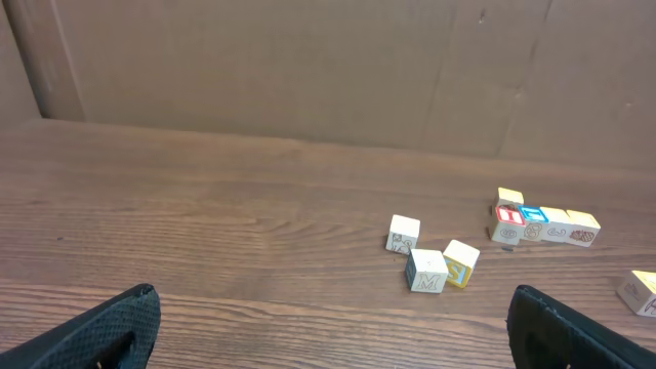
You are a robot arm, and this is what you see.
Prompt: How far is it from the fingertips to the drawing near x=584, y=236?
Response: 43.5 centimetres

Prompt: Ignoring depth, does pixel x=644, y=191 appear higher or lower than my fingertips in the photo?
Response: higher

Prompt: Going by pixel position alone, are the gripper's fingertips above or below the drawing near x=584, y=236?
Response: below

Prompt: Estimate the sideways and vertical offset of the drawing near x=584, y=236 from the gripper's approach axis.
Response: right 30.9 centimetres, down 15.9 centimetres

